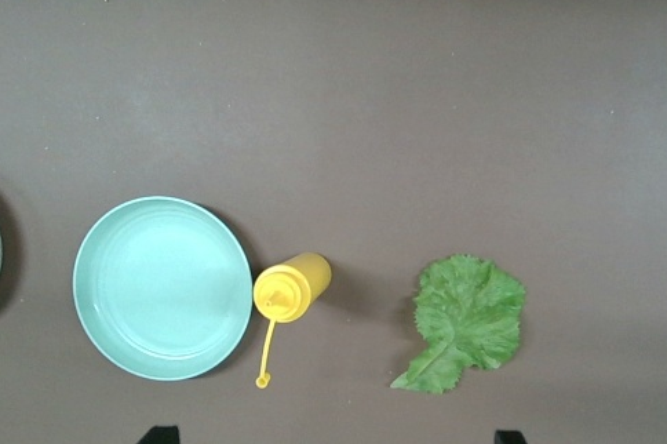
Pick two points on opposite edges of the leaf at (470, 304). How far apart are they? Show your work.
Actual span ≈ 14.2 cm
Edges: (448, 389), (483, 259)
Span in the image = √((483 - 448)² + (389 - 259)²) = 135 px
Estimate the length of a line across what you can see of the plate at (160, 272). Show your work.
Actual span ≈ 19.6 cm
Edges: (162, 197), (162, 379)
Span in the image = 379 - 197 = 182 px
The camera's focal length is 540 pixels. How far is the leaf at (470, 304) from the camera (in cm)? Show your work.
Depth = focal length × actual span / span in the image = 540 × 14.2 / 135 = 56.8 cm
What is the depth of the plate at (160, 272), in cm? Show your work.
Depth = focal length × actual span / span in the image = 540 × 19.6 / 182 = 58.2 cm
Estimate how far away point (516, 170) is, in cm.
55.0
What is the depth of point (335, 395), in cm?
58.6
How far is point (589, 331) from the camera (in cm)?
55.9
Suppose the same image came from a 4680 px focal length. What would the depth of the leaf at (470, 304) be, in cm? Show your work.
Depth = focal length × actual span / span in the image = 4680 × 14.2 / 135 = 492.3 cm
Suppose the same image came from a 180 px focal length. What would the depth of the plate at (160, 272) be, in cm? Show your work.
Depth = focal length × actual span / span in the image = 180 × 19.6 / 182 = 19.4 cm
